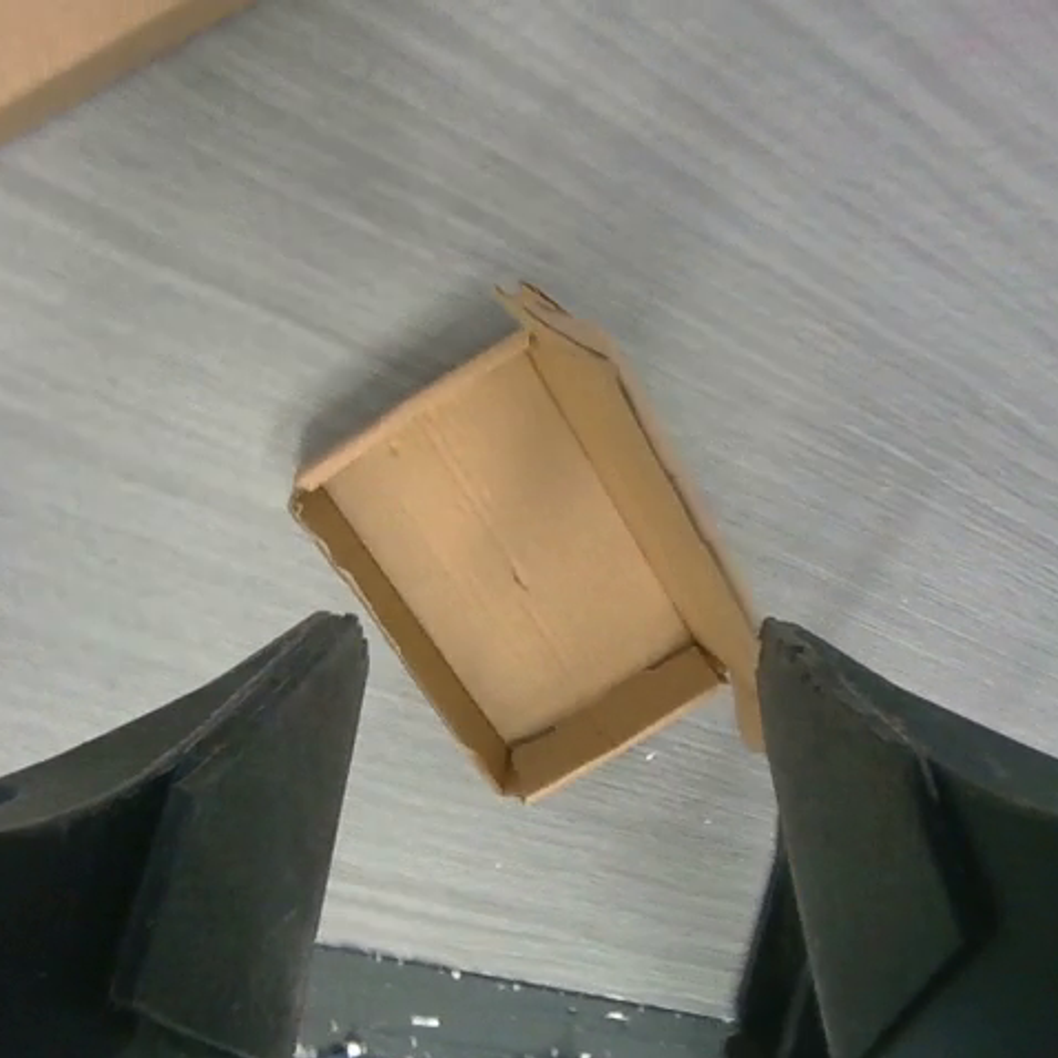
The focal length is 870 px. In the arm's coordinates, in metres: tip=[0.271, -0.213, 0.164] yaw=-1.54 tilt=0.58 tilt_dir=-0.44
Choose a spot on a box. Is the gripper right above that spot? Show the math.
Box: pixel (514, 525)
Going straight down, the gripper lands at: (434, 438)
Error right in the image ≈ 0.026 m
Error up in the image ≈ -0.033 m
Image right, in the arm's axes = (cos(yaw), sin(yaw)) = (cos(-1.54), sin(-1.54)) = (0.031, -1.000)
Image up, in the arm's axes = (-sin(yaw), cos(yaw)) = (1.000, 0.031)
Move = error right × image right + error up × image up = 0.026 × (0.031, -1.000) + (-0.033) × (1.000, 0.031) = (-0.032, -0.027) m
Target = tip + move = (0.271, -0.213) + (-0.032, -0.027) = (0.239, -0.240) m
Distance to move = √((-0.032)² + (-0.027)²) = 0.042 m
Lined up (within 0.02 m)? 0.042 ≥ 0.02, so no
